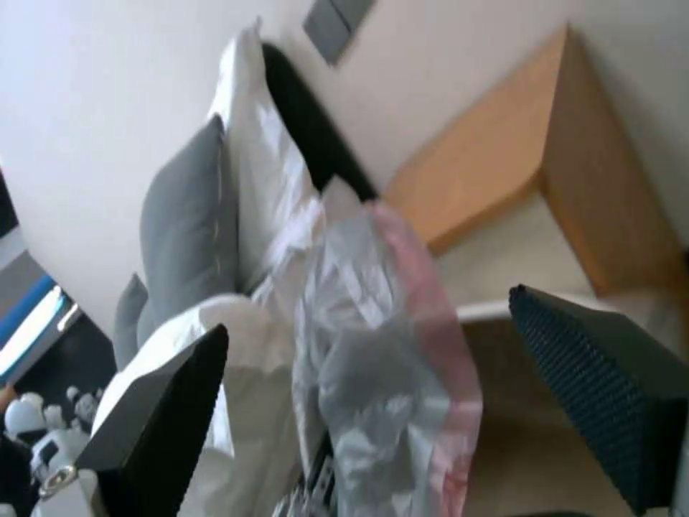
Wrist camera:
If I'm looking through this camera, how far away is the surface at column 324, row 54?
764 millimeters.
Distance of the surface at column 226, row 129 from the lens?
752 millimeters.
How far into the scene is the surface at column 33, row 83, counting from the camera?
1505 millimeters.
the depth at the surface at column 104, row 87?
1241 millimeters.
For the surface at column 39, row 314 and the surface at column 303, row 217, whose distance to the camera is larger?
The surface at column 39, row 314.
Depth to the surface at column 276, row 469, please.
530 millimeters.
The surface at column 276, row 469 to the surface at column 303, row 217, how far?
370 millimeters.
